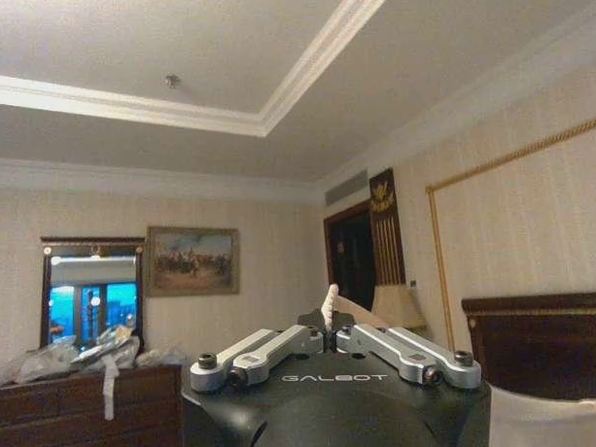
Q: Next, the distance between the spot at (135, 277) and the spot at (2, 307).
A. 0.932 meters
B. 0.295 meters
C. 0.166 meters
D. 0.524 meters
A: A. 0.932 meters
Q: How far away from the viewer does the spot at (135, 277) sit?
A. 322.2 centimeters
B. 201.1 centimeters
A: A. 322.2 centimeters
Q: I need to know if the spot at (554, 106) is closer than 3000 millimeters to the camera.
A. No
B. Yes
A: B. Yes
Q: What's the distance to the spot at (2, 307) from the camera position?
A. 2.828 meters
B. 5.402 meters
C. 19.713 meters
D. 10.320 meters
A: A. 2.828 meters
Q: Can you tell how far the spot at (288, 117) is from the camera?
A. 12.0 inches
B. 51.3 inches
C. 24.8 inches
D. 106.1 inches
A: D. 106.1 inches
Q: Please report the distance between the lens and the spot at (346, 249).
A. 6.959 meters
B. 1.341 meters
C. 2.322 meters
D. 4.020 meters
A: D. 4.020 meters
